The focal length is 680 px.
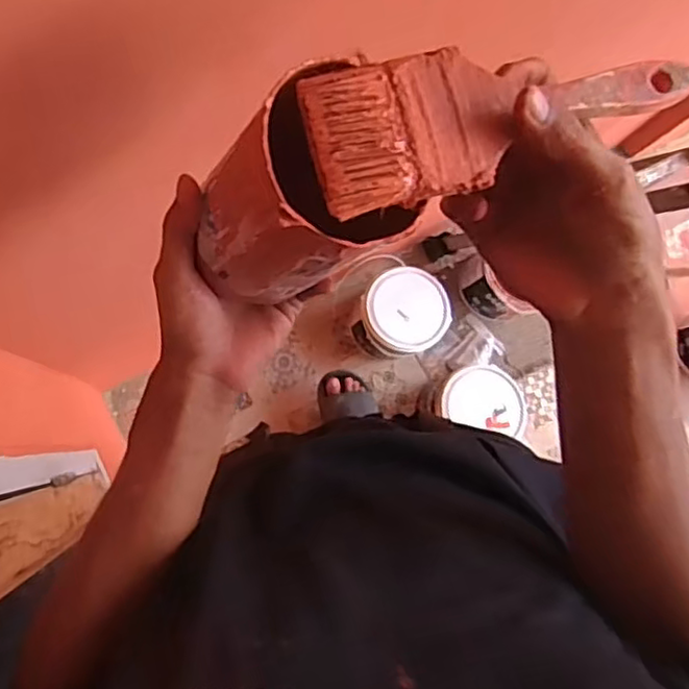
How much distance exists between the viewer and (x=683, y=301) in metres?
1.798

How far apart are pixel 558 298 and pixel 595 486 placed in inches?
3.93

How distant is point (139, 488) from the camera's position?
39.5cm

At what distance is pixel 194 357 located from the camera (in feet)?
1.276

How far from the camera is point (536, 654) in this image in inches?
12.17

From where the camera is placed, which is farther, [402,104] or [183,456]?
[183,456]

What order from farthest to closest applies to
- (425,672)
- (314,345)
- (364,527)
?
1. (314,345)
2. (364,527)
3. (425,672)

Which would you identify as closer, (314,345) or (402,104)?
(402,104)

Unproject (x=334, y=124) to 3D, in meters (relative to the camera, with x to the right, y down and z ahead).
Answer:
(-0.006, -0.096, 0.287)

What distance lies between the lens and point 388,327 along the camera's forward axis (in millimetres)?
1440

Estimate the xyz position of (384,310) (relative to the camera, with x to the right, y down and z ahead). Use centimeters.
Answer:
(7.2, -7.7, 142.7)

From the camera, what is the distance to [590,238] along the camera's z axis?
33.7 cm

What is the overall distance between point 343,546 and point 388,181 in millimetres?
196

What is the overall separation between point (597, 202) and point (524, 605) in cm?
18.9

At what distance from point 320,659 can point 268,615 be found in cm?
3.6

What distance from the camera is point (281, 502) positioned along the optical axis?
41.9 cm

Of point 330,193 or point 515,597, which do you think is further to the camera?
point 515,597

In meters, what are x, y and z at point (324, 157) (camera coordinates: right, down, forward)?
(-0.010, -0.081, 0.288)

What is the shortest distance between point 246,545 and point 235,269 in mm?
151

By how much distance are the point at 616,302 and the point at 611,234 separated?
36 millimetres

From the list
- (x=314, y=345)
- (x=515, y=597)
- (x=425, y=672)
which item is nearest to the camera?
(x=425, y=672)

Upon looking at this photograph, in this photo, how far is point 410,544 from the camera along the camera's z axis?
1.268 feet

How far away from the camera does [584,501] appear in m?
0.388
